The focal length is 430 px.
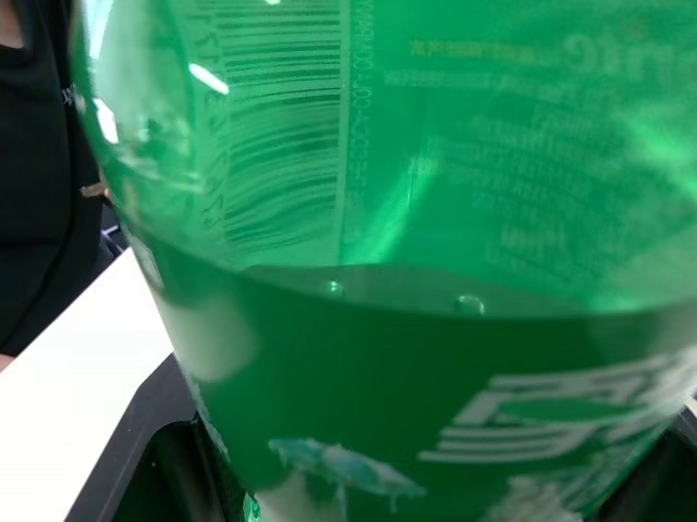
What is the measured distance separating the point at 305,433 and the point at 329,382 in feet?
0.044

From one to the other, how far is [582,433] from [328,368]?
0.036 meters

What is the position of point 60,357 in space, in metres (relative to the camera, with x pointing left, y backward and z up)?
(0.170, -0.251, -0.056)

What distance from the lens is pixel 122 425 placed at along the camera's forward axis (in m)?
0.070

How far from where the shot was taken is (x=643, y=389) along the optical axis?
2.39 inches

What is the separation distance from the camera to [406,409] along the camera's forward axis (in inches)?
2.00

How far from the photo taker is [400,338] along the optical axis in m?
0.047

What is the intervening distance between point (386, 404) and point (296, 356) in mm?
12

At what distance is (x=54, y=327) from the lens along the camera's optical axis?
27.1 centimetres

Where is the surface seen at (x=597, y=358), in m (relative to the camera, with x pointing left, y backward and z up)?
(-0.032, -0.055, -0.012)

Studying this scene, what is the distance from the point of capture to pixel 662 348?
6.7 centimetres

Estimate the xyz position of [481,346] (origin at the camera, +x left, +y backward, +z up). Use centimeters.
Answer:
(-1.5, -4.8, -0.9)

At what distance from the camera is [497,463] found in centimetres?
5.7

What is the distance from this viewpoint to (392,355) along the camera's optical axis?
0.156 ft

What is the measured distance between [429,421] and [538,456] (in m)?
0.019

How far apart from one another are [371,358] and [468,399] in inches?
0.51

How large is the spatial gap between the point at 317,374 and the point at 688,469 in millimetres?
56

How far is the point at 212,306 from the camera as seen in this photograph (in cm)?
5.6
